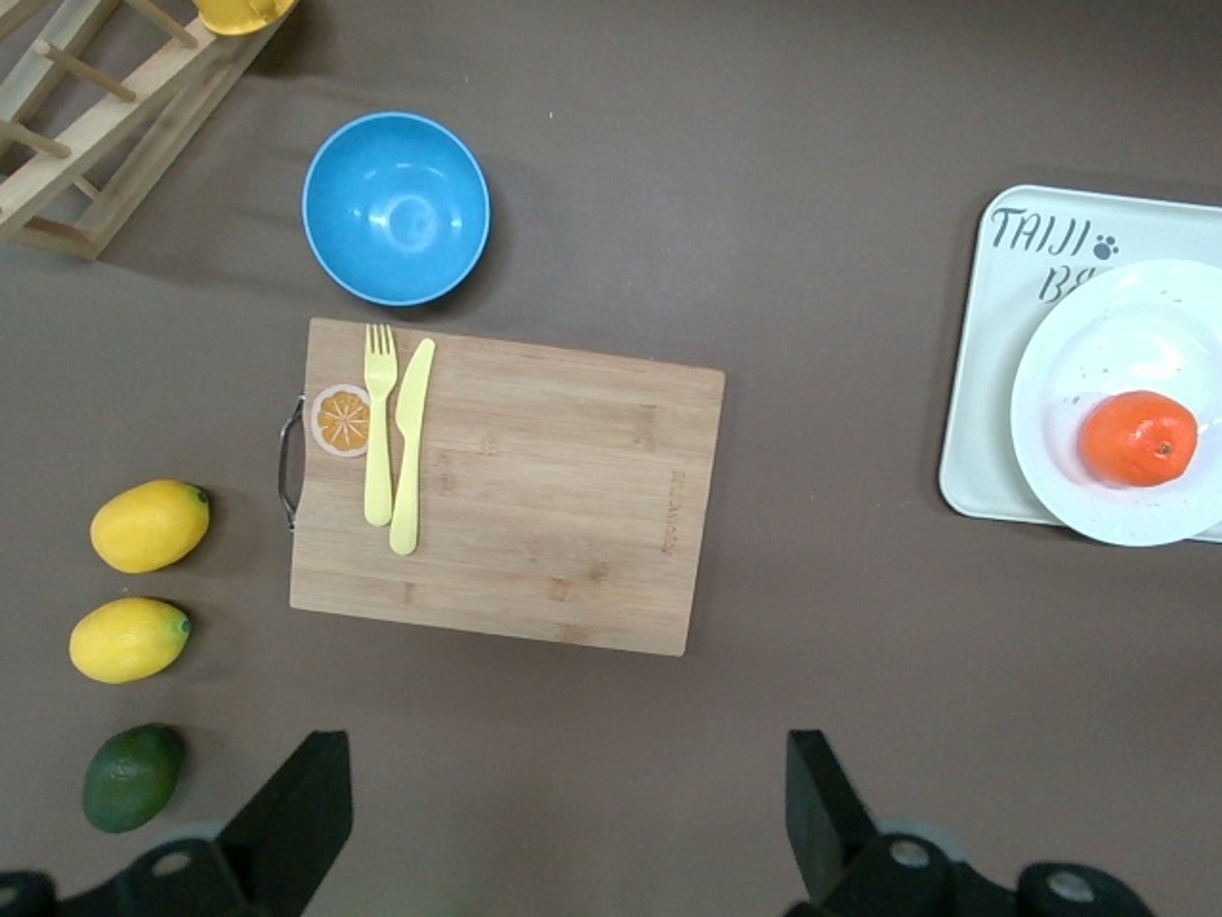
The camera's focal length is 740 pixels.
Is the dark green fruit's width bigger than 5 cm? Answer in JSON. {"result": true}
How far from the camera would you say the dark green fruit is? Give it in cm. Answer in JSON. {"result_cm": 58.6}
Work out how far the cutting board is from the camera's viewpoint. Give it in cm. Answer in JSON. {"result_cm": 59.3}
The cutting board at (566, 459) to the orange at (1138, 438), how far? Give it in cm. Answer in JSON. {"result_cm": 43.1}
